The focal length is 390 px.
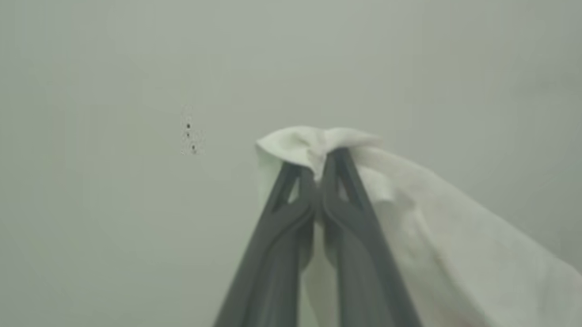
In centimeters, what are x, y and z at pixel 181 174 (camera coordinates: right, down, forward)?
(-12.4, 1.1, 46.4)

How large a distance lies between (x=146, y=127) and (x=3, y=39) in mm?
177

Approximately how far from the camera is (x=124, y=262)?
1.461ft

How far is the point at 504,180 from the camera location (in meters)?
0.620

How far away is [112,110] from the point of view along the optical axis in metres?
0.444

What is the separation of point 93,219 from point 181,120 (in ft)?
0.455

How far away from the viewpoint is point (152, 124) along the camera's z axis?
456 mm

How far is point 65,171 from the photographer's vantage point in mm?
429

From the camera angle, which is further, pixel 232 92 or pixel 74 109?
pixel 232 92

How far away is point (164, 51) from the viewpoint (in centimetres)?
50.2

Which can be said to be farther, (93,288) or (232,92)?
(232,92)

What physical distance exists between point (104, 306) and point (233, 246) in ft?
0.470

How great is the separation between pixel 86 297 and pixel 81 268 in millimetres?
30

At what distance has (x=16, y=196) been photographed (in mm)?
416

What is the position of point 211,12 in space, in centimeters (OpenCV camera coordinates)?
(-10.6, -20.4, 51.7)

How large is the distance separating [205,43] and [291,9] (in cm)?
13.6

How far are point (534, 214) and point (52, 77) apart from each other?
0.711 metres

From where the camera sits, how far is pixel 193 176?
46.8cm

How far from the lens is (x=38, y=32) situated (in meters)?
0.450

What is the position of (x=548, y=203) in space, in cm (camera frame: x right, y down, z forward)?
(45.1, 7.1, 64.4)
